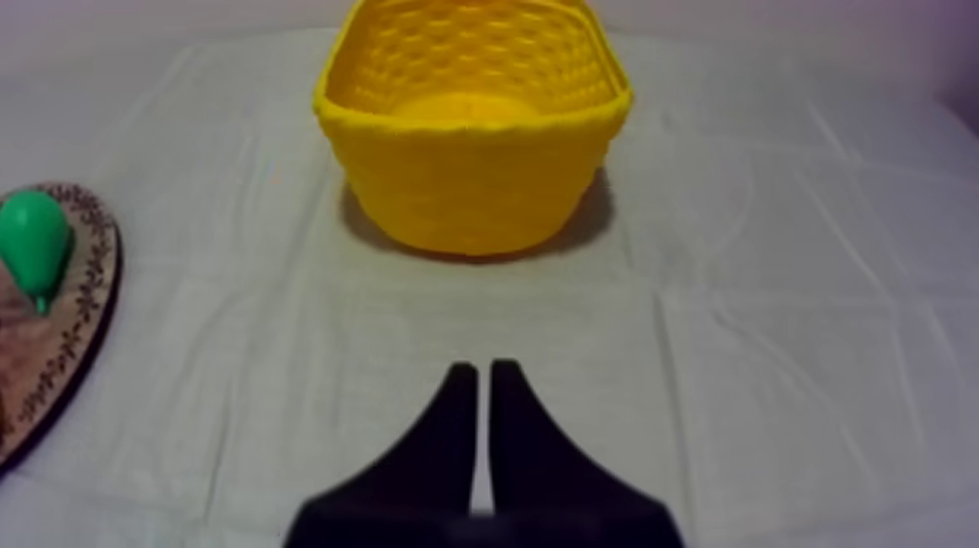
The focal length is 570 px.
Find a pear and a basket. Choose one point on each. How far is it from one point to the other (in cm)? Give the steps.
Pear: at (32, 241), depth ≈ 27.7 cm
Basket: at (474, 130), depth ≈ 25.9 cm
Gap in the image plane ≈ 30.1 cm
Depth gap = 27.7 - 25.9 = 1.8 cm
Straight-line distance = √(gap in the image plane² + depth gap²) = √(30.1² + 1.8²) = 30.2 cm
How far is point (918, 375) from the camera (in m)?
0.292
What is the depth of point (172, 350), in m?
0.281
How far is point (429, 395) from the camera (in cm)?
27.6
